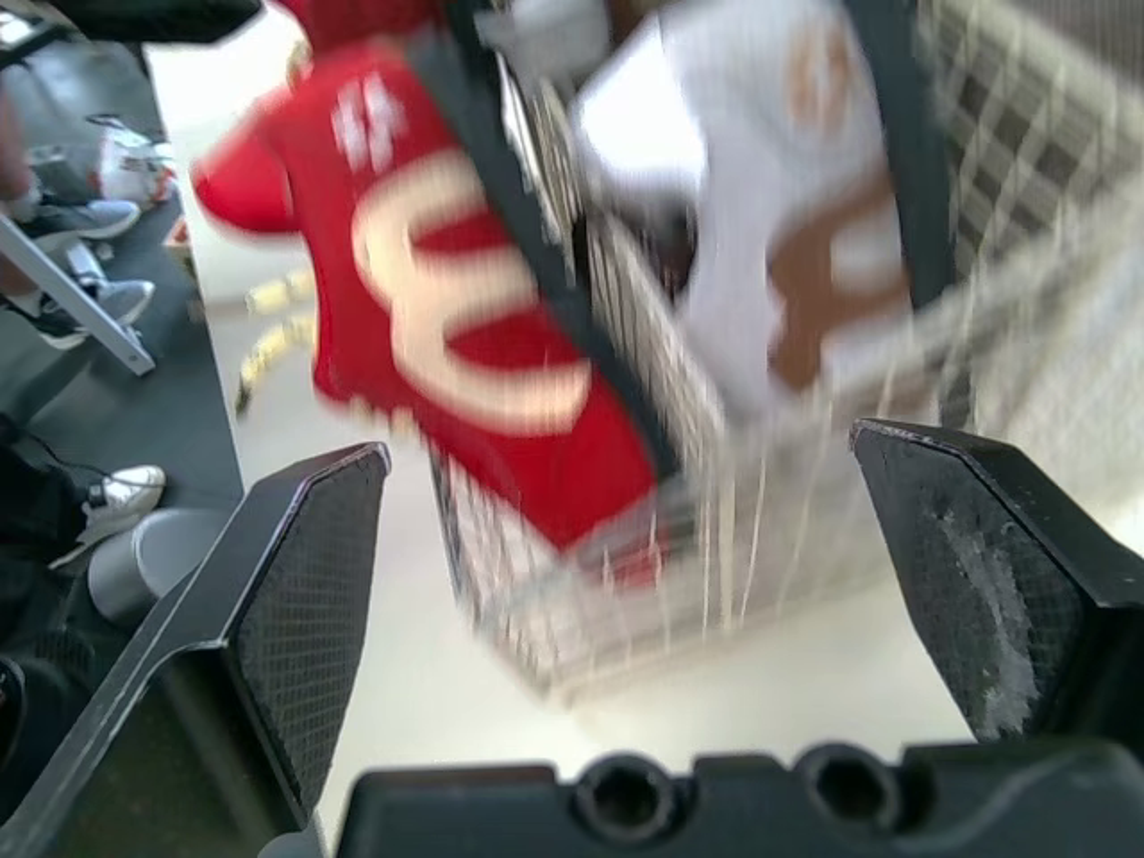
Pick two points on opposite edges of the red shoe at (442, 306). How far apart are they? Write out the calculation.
Physical size: about 12.5 cm
Endpoints: (302, 82), (583, 533)
Apparent size = sqrt((583 - 302)^2 + (533 - 82)^2) = 531 px
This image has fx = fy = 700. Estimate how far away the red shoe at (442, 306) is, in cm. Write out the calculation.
Distance = focal length * physical size / apparent size = 700 * 12.5 / 531 = 16.5 cm
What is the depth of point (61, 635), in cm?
38.0
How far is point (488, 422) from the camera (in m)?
0.169
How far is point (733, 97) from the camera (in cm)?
12.4
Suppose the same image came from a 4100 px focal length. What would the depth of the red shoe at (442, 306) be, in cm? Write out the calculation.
Distance = focal length * physical size / apparent size = 4100 * 12.5 / 531 = 96.5 cm
